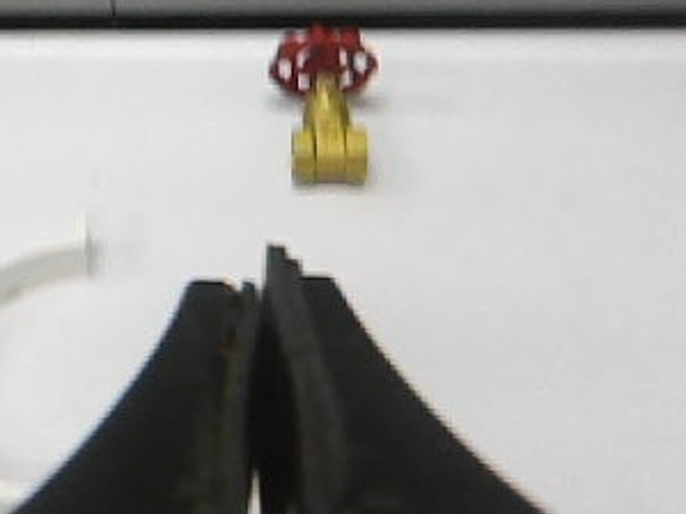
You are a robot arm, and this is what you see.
[request] Roughly how far is the point at (24, 239) from the point at (118, 361) in the actual scene?
[A] 1.7 inches [B] 5.7 inches [C] 3.1 inches [D] 10.7 inches
[reply] C
[request] Distance of the point at (310, 347) from the lens?
[A] 4.2 inches [B] 8.3 inches
[reply] A
[request] How much distance separates the camera from the point at (632, 473)?
[A] 8.6 inches [B] 16.6 inches
[reply] B
[request] Can you measure the point at (356, 180) to the point at (489, 235)?
[A] 4.1 inches [B] 2.5 inches
[reply] B
